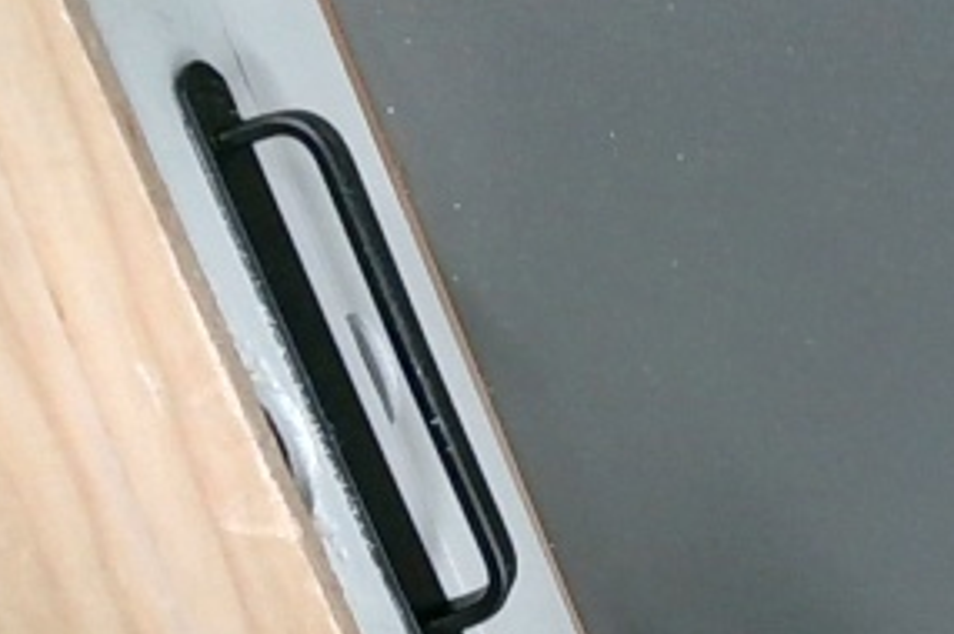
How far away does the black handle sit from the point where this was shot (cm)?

About 36.7 cm.

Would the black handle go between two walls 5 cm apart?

yes

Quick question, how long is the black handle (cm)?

16.4 cm.

